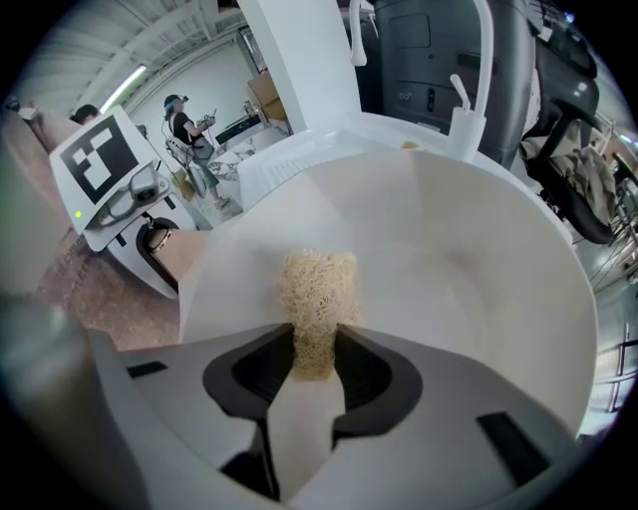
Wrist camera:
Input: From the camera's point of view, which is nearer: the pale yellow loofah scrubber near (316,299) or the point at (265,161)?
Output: the pale yellow loofah scrubber near (316,299)
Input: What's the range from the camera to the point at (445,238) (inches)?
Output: approximately 5.5 inches
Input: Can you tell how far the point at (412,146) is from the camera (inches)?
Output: approximately 10.8 inches
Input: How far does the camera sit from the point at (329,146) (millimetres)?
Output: approximately 443 millimetres
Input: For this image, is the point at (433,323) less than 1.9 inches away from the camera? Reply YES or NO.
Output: NO
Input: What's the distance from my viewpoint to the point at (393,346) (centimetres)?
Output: approximately 6.6 centimetres
